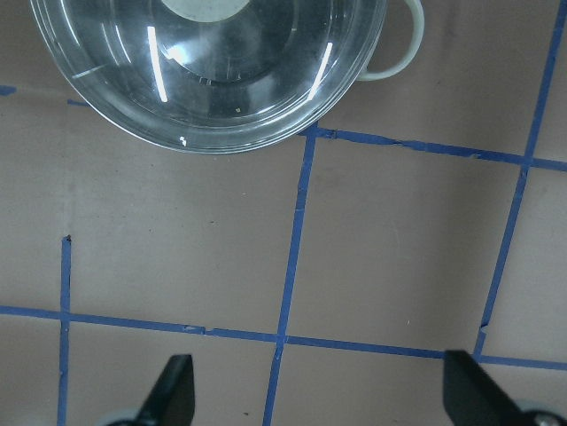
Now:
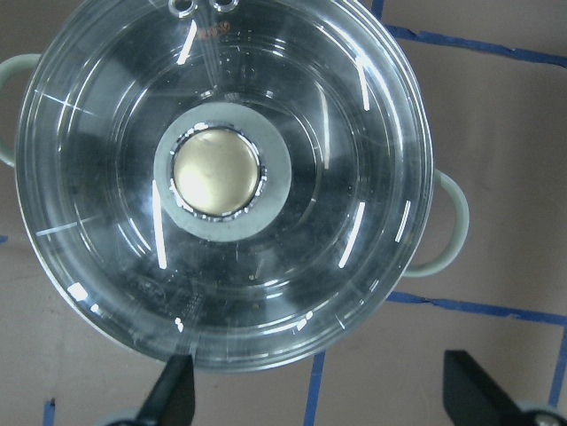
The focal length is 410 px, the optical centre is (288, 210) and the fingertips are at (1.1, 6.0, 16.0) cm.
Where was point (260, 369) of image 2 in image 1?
[244, 151]
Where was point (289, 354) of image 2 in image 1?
[270, 140]
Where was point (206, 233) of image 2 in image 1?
[192, 14]
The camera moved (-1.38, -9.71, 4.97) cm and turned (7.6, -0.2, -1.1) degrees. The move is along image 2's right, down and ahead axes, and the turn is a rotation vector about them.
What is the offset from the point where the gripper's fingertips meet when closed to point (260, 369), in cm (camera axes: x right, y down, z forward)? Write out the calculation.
In image 1: (244, 151)
Lens distortion: small
Corrected for the turn = (244, 151) rotated by (-7.6, 0.2, 1.1) degrees = (247, 205)
Parallax in y = 205 - 369 = -164 px
Pixels from centre = 205 - 210 = -5 px
Depth = (focal length × move down - pixels from centre × move ahead) / parallax = (410 × (-9.71) - (-5) × 4.97) / (-164) = (-3981.1 - (-24.85)) / (-164) = -3956.25 / (-164) = 24.1 cm
Right of the camera = (x - centre x) × depth / focal length = (260 - 288) × 24.1 / 410 = -1.6 cm
Down from the camera = (y - centre y) × depth / focal length = (369 - 210) × 24.1 / 410 = 9.3 cm
Offset = (right, down, depth) - fingertips = (-1.6, 9.3, 24.1) - (1.1, 6.0, 16.0) = (-2.7, 3.3, 8.1) cm
Between the fingers? no
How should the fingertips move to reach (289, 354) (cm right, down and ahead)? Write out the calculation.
In image 1: (270, 140)
Lens distortion: small
Corrected for the turn = (270, 140) rotated by (-7.6, 0.2, 1.1) degrees = (272, 195)
Parallax in y = 195 - 354 = -159 px
Pixels from centre = 195 - 210 = -15 px
Depth = (focal length × move down - pixels from centre × move ahead) / parallax = (410 × (-9.71) - (-15) × 4.97) / (-159) = (-3981.1 - (-74.55)) / (-159) = -3906.55 / (-159) = 24.6 cm
Right of the camera = (x - centre x) × depth / focal length = (289 - 288) × 24.6 / 410 = 0.1 cm
Down from the camera = (y - centre y) × depth / focal length = (354 - 210) × 24.6 / 410 = 8.6 cm
Offset = (right, down, depth) - fingertips = (0.1, 8.6, 24.6) - (1.1, 6.0, 16.0) = (-1.0, 2.6, 8.6) cm
Between the fingers? no
